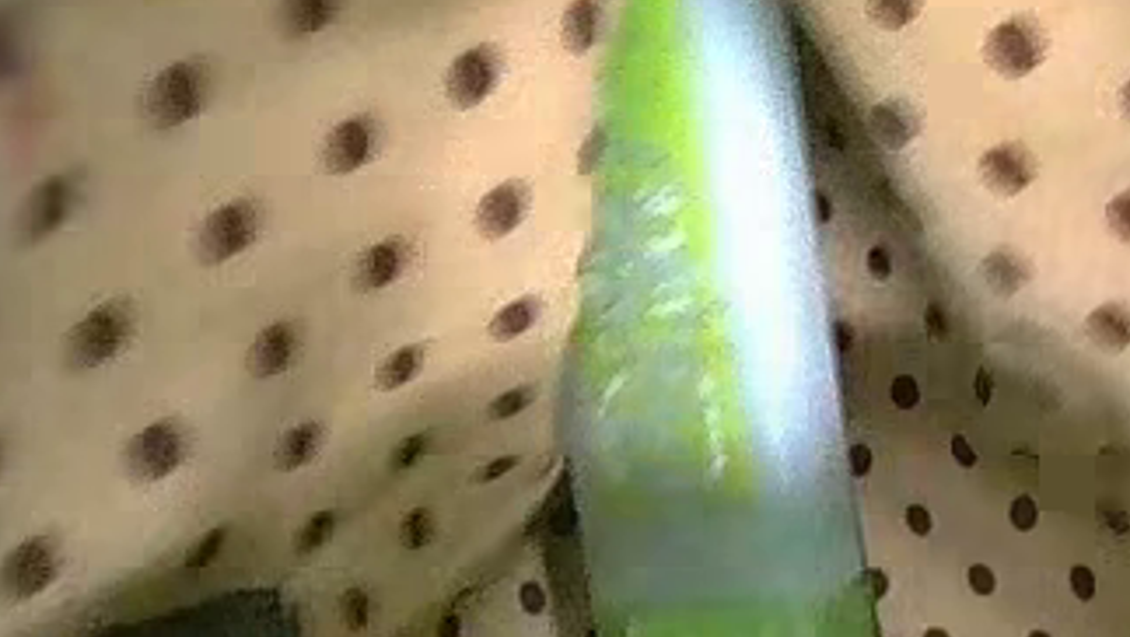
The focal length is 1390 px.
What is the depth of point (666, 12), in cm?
10.3
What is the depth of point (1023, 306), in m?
0.113
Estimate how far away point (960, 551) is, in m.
0.137
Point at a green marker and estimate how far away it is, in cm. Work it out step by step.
Pixel: (711, 474)
Opposite edges: (569, 424), (839, 386)
Size in pixels = √((839 − 569)² + (424 − 386)²) = 273 px
True size ≈ 2.3 cm
Depth = focal length × true size ÷ size in pixels = 1390 × 2.3 ÷ 273 = 11.7 cm
